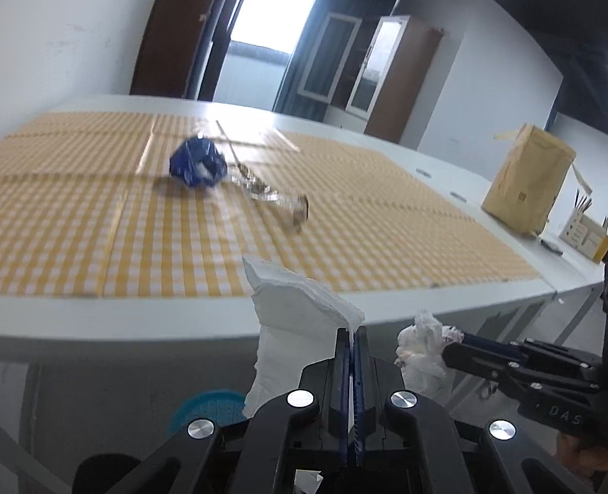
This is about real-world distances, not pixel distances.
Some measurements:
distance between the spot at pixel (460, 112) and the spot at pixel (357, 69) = 112 cm
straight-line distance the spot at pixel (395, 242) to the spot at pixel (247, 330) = 30 cm
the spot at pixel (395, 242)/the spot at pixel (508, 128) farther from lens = the spot at pixel (508, 128)
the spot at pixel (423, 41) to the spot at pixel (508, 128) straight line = 129 cm
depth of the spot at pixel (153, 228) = 33 cm
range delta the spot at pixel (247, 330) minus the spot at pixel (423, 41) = -199 cm
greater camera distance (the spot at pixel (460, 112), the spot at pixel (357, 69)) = the spot at pixel (357, 69)
